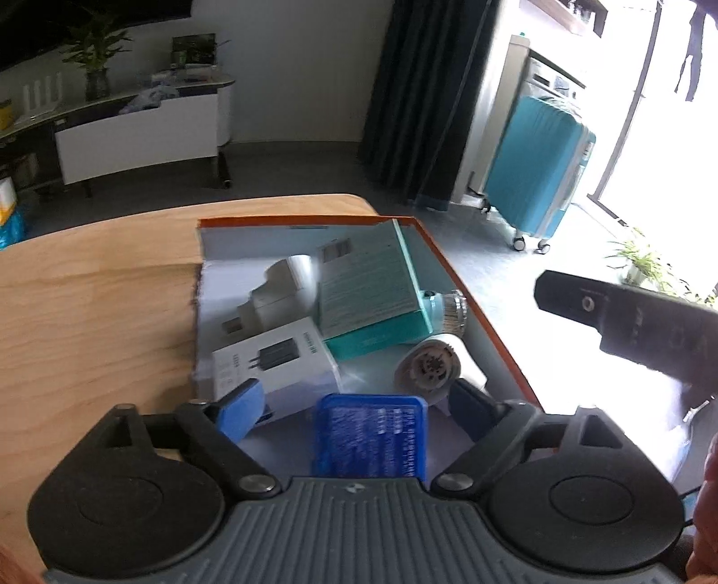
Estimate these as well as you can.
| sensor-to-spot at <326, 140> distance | 1532 millimetres |
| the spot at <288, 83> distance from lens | 1240 millimetres |
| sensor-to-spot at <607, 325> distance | 78 millimetres |
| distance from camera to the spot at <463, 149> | 1115 millimetres |
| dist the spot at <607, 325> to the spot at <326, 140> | 1694 millimetres |
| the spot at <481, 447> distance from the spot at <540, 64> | 1739 millimetres |
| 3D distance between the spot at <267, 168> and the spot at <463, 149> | 826 millimetres |
